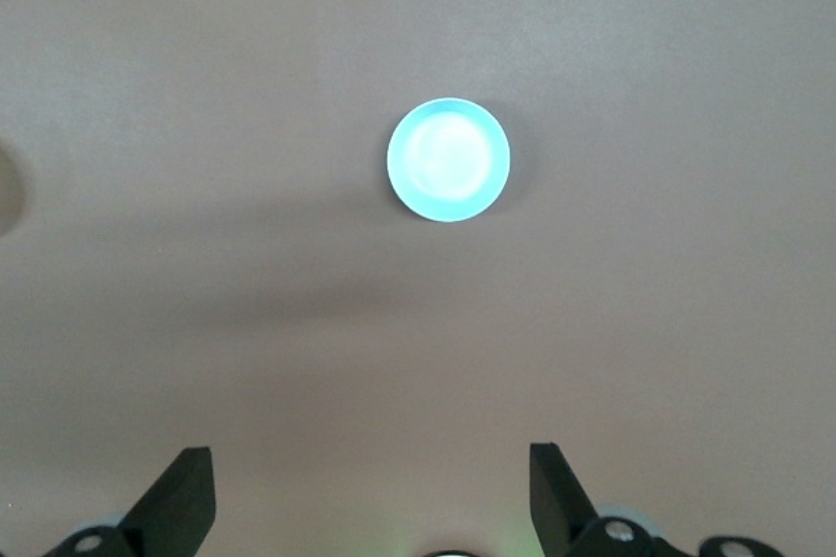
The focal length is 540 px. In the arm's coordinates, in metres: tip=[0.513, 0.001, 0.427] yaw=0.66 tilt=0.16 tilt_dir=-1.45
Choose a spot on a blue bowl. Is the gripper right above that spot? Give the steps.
Blue bowl: at (446, 159)
Where the gripper would land: (425, 216)
Offset right in the image ≈ 0.023 m
Offset up in the image ≈ 0.058 m
Image right, in the arm's axes = (cos(yaw), sin(yaw)) = (cos(0.66), sin(0.66)) = (0.790, 0.613)
Image up, in the arm's axes = (-sin(yaw), cos(yaw)) = (-0.613, 0.790)
Move = offset right · image right + offset up · image up = 0.023 · (0.790, 0.613) + 0.058 · (-0.613, 0.790) = (-0.017, 0.060) m
Goal = tip + move = (0.513, 0.001) + (-0.017, 0.060) = (0.496, 0.061) m
Distance to move = √((-0.017)² + 0.060²) = 0.062 m
Lined up (within 0.02 m)? 0.062 ≥ 0.02, so no
